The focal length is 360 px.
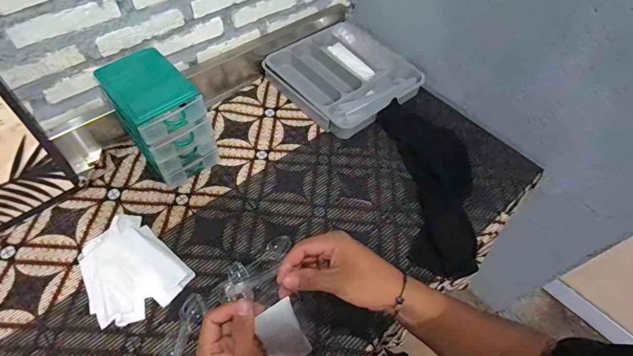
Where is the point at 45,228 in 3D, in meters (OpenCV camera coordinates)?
(-0.552, 0.103, 0.735)

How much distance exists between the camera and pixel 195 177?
2.702 ft

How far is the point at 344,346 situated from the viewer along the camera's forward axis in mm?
630

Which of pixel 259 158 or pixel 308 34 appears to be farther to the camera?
pixel 308 34

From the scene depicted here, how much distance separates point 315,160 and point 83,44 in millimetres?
528

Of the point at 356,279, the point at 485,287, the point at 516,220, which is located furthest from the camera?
the point at 485,287

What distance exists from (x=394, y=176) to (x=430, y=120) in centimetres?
20.4

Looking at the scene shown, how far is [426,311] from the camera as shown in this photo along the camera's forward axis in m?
0.384

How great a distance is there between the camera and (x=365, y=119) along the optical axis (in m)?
0.914

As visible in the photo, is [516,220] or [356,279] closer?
[356,279]

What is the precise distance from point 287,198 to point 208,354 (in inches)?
18.42

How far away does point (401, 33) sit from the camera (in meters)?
1.108

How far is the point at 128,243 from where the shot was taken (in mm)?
684

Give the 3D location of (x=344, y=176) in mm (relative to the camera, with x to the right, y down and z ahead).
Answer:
(65, -3, 848)

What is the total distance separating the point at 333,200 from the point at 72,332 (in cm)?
53.7

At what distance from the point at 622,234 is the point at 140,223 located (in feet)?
4.109

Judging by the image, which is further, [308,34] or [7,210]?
[308,34]

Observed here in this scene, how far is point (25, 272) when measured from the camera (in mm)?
678

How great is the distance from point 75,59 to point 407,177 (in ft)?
2.431

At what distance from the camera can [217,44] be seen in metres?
0.907

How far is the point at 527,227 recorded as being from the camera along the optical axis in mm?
1209

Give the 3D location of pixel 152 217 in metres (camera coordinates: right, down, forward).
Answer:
(-0.344, 0.082, 0.759)

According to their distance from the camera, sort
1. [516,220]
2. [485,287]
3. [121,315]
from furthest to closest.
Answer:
[485,287] → [516,220] → [121,315]
